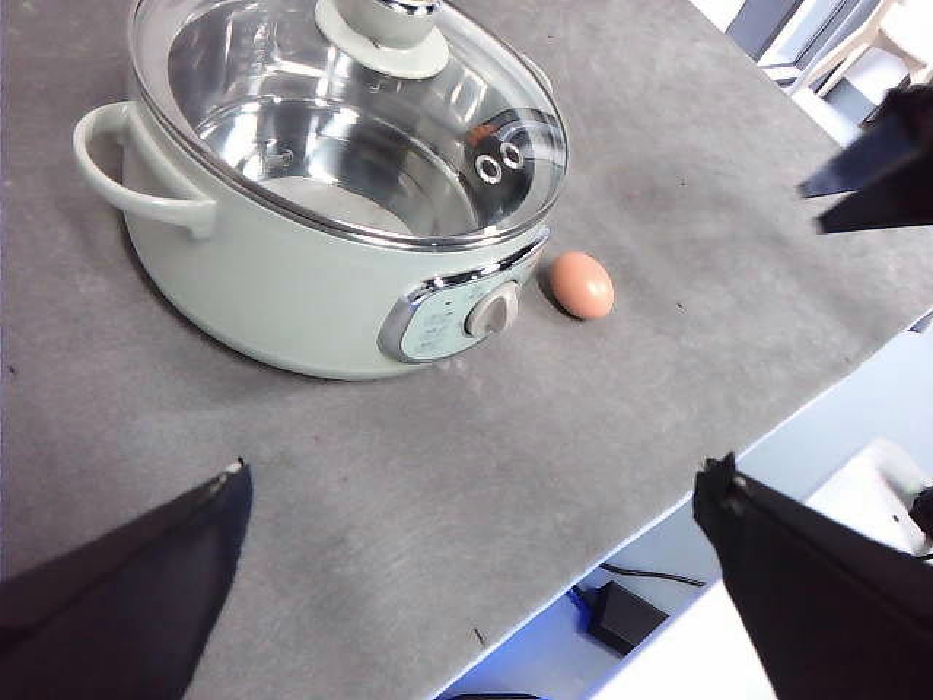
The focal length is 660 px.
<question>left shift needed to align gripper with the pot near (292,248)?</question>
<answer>yes</answer>
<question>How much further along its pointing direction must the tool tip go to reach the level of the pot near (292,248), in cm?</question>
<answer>18.0</answer>
